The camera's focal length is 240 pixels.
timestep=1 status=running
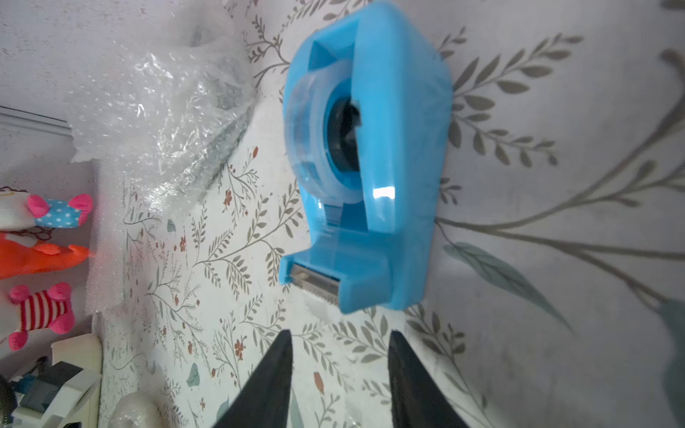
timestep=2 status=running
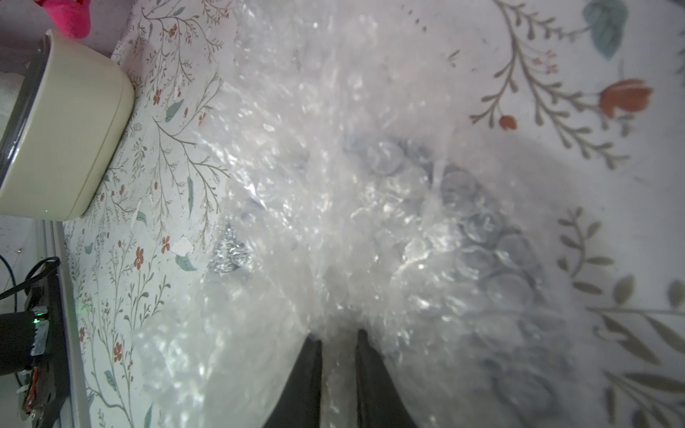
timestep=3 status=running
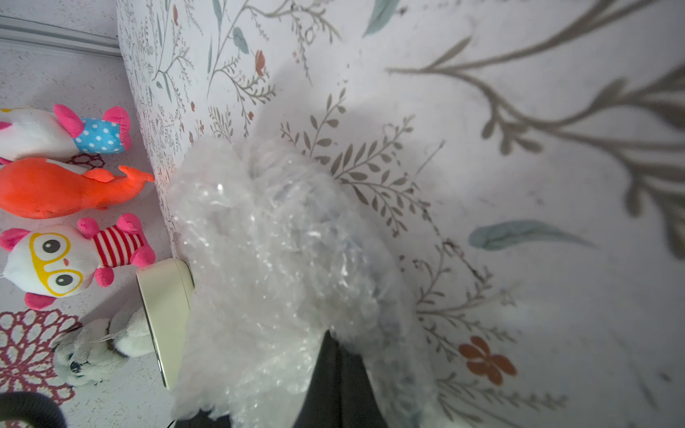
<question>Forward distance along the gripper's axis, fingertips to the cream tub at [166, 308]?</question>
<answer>22.1 centimeters forward.</answer>
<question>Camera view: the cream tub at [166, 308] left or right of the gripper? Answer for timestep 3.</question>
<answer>Left, as far as I can tell.</answer>
